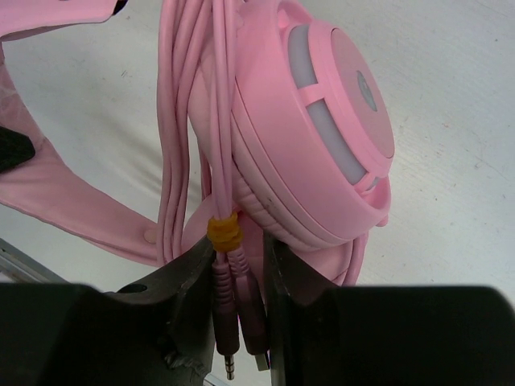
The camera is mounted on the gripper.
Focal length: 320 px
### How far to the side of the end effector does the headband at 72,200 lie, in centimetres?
10.3 centimetres to the left

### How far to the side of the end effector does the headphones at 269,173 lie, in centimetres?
1.0 centimetres to the right

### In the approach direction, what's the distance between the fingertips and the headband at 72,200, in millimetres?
33 millimetres

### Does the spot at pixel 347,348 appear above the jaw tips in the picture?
no

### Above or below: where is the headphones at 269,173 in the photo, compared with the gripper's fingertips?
above

